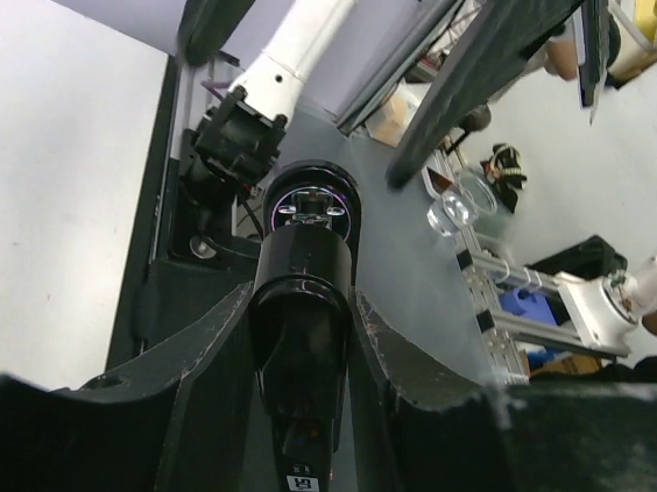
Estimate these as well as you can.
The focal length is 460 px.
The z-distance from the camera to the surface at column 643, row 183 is 2.22 meters.
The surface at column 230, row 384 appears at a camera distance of 0.07 meters.
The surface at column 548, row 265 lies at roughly 2.25 meters from the camera.
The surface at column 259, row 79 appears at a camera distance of 0.43 meters.
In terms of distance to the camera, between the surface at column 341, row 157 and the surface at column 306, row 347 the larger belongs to the surface at column 341, row 157.
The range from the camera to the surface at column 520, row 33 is 0.11 meters.
